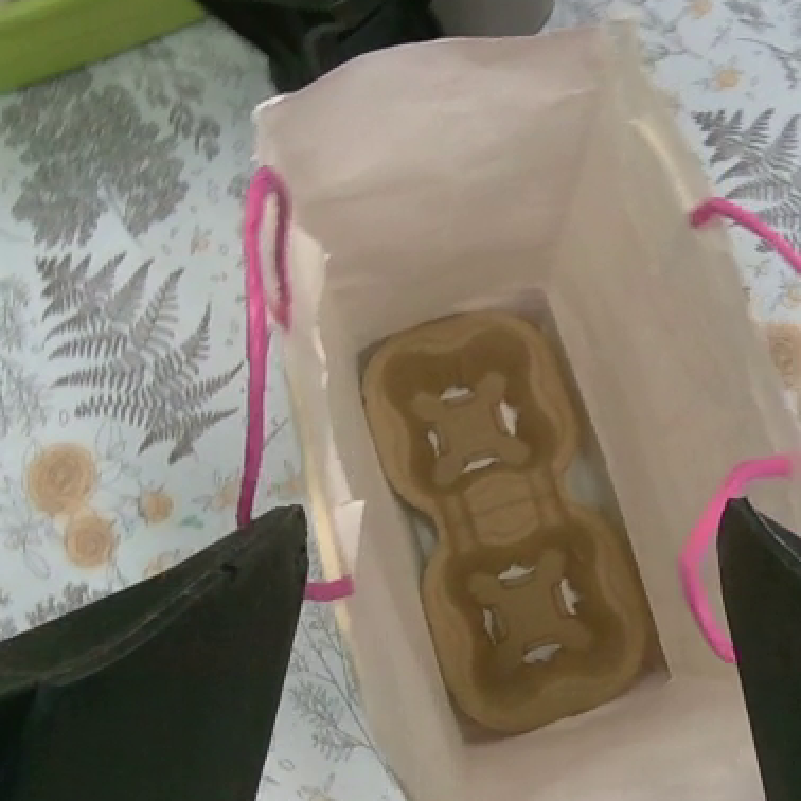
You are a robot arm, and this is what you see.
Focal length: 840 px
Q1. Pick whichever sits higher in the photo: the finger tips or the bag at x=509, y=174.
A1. The bag at x=509, y=174.

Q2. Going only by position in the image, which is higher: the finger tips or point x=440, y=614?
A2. The finger tips.

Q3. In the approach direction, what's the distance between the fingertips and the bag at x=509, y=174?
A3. 7.4 inches.

